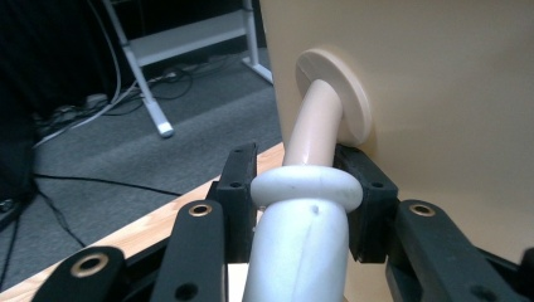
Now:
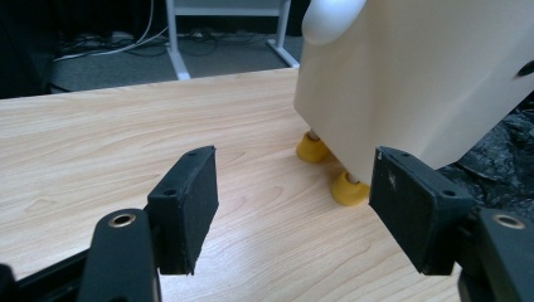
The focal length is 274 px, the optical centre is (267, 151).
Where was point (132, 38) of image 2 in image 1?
[107, 98]
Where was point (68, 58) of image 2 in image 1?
[48, 139]
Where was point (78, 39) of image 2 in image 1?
[55, 115]
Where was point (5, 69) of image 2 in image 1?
out of view
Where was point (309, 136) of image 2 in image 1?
out of view
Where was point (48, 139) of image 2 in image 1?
out of view
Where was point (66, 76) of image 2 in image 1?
[49, 160]
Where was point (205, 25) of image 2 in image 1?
[176, 63]
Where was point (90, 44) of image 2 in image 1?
[67, 117]
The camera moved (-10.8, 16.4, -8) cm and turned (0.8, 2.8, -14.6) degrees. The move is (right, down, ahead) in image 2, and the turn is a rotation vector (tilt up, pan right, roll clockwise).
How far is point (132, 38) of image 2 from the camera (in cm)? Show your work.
Match in image 1: (107, 98)
Lens distortion: small
With the camera's turn undone = (107, 98) rotated by (-0.8, -2.8, 14.6) degrees = (108, 59)
Shift in x = 108 - 132 = -24 px
Pixels from centre = 108 - 267 = -159 px
Depth = (focal length * move right - pixels from centre * move ahead) / shift = (274 * (-10.8) - (-159) * (-8)) / (-24) = (-2959.2 - 1272) / (-24) = -4231.2 / (-24) = 176.3 cm
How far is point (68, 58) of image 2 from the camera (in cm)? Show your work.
Match in image 1: (48, 139)
Lens distortion: small
With the camera's turn undone = (48, 139) rotated by (-0.8, -2.8, 14.6) degrees = (36, 84)
Shift in x = 36 - 68 = -32 px
Pixels from centre = 36 - 267 = -231 px
Depth = (focal length * move right - pixels from centre * move ahead) / shift = (274 * (-10.8) - (-231) * (-8)) / (-32) = (-2959.2 - 1848) / (-32) = -4807.2 / (-32) = 150.2 cm
